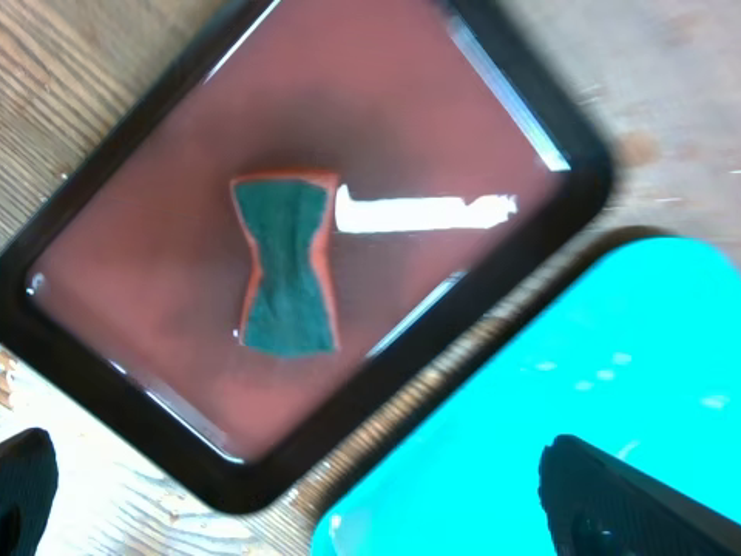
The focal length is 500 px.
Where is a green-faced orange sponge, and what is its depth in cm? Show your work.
Position in the image: (283, 200)
Edge pixels: (284, 172), (284, 357)
Size in the image = 357 - 172 = 185 px
Actual size ≈ 9.3 cm
Depth = focal length · actual size / size in the image = 500 · 9.3 / 185 = 25.1 cm
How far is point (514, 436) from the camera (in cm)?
31.1
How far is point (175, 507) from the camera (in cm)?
31.6
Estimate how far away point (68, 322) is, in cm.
27.5
